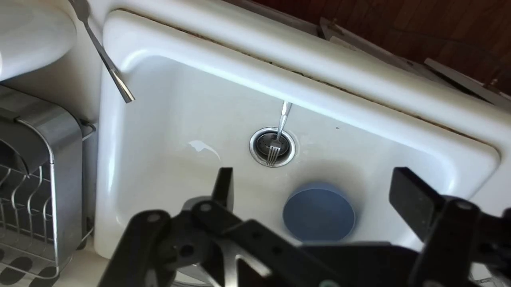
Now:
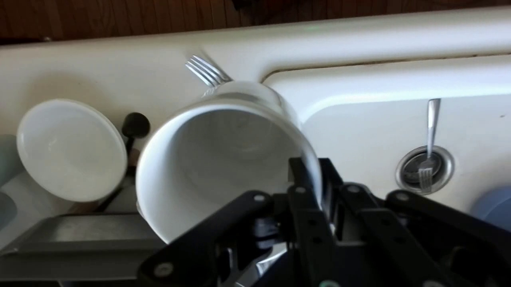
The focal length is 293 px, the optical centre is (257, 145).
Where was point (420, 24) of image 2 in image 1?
[238, 21]
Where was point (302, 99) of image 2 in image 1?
[135, 40]
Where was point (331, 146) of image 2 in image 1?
[202, 97]
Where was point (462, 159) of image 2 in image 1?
[302, 150]
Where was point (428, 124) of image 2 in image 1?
[281, 111]
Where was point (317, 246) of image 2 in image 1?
on the gripper
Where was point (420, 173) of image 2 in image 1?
[271, 149]
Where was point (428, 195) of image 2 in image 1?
[270, 168]
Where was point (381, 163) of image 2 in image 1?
[239, 128]
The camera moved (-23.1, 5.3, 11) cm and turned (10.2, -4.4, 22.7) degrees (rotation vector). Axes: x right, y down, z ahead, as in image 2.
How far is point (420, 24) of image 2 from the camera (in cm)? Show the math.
Same point in image 1: (238, 21)
Lens distortion: small
Without the rotation = (238, 21) rotated by (-10.2, 4.4, -22.7) degrees = (227, 90)
Shift in x = 227 - 420 = -193 px
Pixels from centre = 227 - 257 = -30 px
Depth = (focal length * move right - pixels from centre * move ahead) / shift = (293 * (-23.1) - (-30) * 11) / (-193) = (-6768.3 - (-330)) / (-193) = -6438.3 / (-193) = 33.4 cm
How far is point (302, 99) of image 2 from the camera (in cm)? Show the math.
Same point in image 1: (135, 40)
Lens distortion: small
Without the rotation = (135, 40) rotated by (-10.2, 4.4, -22.7) degrees = (144, 144)
Shift in x = 144 - 302 = -158 px
Pixels from centre = 144 - 257 = -113 px
Depth = (focal length * move right - pixels from centre * move ahead) / shift = (293 * (-23.1) - (-113) * 11) / (-158) = (-6768.3 - (-1243)) / (-158) = -5525.3 / (-158) = 35.0 cm
